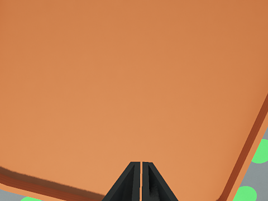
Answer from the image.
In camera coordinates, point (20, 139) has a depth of 21 cm.
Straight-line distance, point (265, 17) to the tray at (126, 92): 12 cm.
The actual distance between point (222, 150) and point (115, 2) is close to 14 cm.
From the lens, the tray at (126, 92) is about 20 cm away.
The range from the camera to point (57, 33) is 19 cm.
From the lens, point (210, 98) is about 20 cm away.
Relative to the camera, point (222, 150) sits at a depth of 21 cm.
